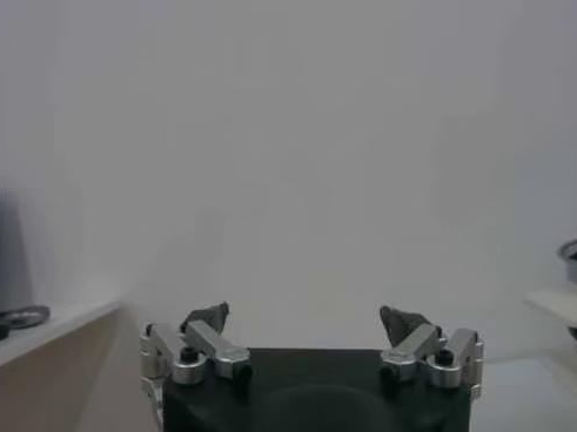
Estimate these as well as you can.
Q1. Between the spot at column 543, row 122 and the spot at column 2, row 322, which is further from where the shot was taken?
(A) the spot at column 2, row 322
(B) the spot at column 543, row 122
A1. B

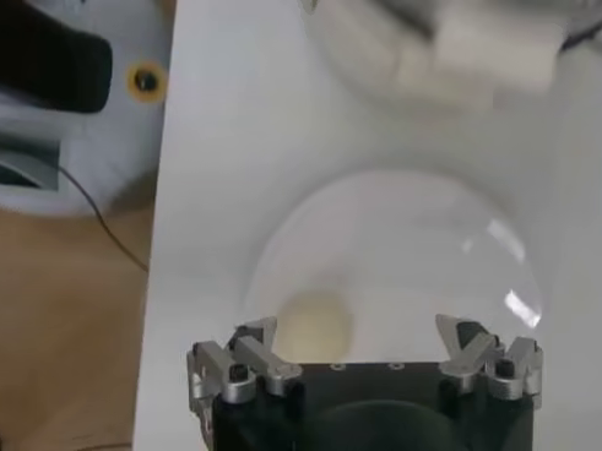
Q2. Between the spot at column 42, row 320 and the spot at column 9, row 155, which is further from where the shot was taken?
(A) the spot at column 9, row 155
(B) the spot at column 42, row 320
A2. B

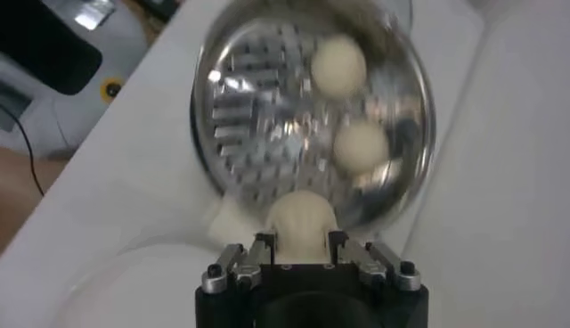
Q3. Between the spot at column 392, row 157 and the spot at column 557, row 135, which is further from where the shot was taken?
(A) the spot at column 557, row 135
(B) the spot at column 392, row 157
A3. A

